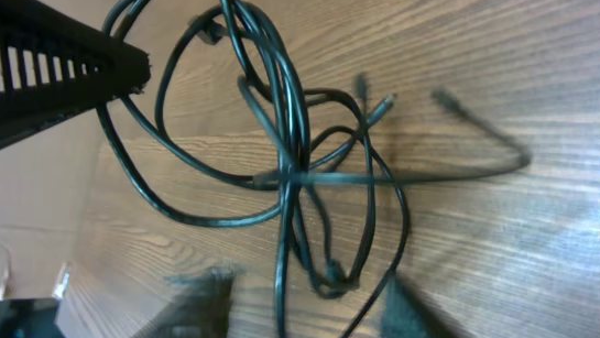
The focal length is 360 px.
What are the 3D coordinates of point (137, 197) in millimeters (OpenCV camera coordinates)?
(-300, 52, 671)

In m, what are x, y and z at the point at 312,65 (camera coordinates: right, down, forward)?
(0.014, -0.118, 0.401)

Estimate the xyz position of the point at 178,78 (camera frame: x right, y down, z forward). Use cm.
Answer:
(-22.0, -16.4, 65.1)

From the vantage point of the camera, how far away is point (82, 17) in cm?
85.5

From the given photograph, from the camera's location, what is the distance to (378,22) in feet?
1.137

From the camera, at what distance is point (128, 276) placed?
62.5cm

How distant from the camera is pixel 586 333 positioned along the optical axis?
0.196 m

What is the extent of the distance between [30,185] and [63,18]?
0.842 meters

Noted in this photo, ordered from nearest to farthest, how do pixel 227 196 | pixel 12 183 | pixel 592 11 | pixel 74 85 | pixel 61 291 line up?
pixel 74 85, pixel 592 11, pixel 227 196, pixel 12 183, pixel 61 291

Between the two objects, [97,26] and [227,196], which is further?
[97,26]

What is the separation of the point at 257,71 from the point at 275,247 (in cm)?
23.6

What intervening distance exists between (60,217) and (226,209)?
61.2 centimetres

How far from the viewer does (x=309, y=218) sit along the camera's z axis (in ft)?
1.174

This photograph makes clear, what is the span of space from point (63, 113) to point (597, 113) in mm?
284

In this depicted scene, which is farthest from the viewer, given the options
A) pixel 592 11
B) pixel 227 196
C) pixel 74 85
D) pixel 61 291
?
pixel 61 291

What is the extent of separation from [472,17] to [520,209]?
15.7 centimetres

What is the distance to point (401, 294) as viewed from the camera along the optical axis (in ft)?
0.275

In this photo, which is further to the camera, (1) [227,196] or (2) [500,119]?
(1) [227,196]

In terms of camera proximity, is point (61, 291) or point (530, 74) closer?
point (530, 74)

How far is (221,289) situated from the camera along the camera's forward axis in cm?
8.5

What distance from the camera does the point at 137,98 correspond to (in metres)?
0.777

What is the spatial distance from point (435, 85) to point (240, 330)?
32.1cm

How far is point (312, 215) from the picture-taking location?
357mm
